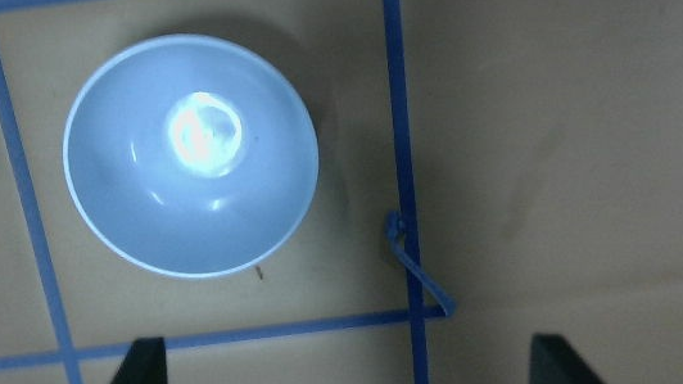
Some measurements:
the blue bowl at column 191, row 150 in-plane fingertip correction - 0.084 m left, then 0.022 m up
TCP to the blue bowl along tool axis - 0.216 m
